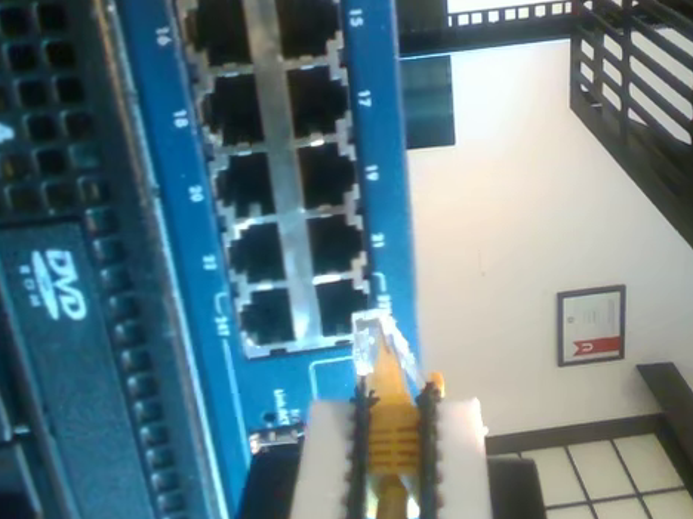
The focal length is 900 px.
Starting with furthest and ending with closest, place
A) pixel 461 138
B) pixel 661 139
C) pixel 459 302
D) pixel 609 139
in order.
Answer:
pixel 459 302, pixel 461 138, pixel 609 139, pixel 661 139

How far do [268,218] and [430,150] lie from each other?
342.6 cm

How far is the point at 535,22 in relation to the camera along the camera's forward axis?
2.935 feet

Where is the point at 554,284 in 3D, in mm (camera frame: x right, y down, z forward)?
(903, 110, 3879)

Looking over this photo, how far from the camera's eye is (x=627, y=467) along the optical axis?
3885 millimetres

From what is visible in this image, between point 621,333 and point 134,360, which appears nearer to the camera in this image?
point 134,360

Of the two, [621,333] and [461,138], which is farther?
[621,333]

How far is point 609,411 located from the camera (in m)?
4.152

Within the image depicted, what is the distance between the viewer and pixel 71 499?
0.177 metres

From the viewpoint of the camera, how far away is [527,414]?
4124 millimetres

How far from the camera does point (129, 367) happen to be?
164 millimetres

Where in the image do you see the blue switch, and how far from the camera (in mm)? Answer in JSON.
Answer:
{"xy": [363, 65], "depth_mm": 151}

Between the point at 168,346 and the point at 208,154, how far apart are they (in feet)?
0.115

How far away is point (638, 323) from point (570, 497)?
819 millimetres

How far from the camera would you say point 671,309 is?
3.950 meters

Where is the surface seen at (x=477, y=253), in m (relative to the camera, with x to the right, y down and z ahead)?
(0.553, -0.024, 3.784)

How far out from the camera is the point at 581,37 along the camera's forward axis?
0.574 meters

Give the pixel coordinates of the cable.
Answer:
[391,442]

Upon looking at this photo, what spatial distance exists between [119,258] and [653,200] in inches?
14.82
